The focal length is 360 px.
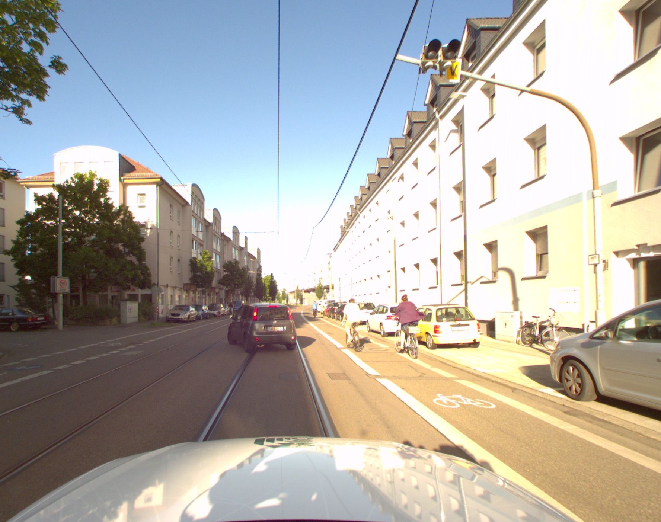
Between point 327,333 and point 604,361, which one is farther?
point 327,333

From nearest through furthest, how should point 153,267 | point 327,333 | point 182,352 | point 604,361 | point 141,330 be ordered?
1. point 604,361
2. point 182,352
3. point 327,333
4. point 141,330
5. point 153,267

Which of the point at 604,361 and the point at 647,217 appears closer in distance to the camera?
the point at 604,361

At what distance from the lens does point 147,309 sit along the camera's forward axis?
28.2 metres

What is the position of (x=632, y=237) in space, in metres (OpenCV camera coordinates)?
(6.86, -0.45, 9.58)

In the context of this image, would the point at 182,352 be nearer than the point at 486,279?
Yes

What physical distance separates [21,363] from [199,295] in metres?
40.5

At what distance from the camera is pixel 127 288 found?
26168 millimetres

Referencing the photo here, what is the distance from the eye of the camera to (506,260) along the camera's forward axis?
14.1 meters

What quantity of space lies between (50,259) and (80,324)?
549cm

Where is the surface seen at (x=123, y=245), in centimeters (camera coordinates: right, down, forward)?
(-1645, -130, 2677)

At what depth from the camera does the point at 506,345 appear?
12070 millimetres

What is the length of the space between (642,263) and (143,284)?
2851 centimetres

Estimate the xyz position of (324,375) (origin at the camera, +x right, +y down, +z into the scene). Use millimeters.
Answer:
(-157, 2342, 7295)

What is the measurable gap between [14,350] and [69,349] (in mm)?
2069

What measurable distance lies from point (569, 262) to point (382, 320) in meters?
7.12

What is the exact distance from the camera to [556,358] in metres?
6.31

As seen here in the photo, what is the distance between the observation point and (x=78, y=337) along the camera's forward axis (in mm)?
14590

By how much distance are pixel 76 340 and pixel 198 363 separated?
8810mm

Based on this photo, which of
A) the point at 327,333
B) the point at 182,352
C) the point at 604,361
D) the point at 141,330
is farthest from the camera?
the point at 141,330

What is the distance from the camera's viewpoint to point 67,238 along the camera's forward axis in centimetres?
2776

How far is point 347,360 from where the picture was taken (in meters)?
9.42

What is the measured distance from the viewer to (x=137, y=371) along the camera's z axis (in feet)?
24.3
